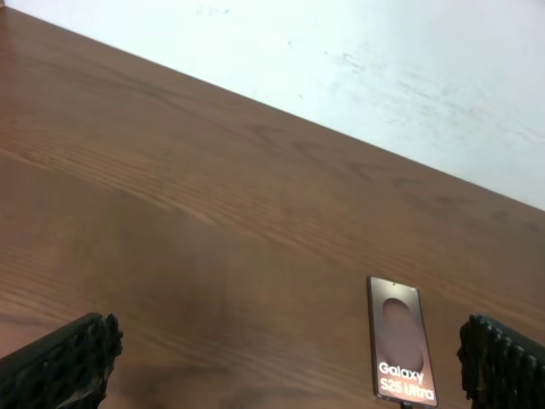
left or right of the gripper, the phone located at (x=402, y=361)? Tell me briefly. Confirmed: right.
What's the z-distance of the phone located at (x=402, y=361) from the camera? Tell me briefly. Maybe 444 millimeters.
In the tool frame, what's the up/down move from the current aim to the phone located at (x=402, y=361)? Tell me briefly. It's 293 millimeters down.
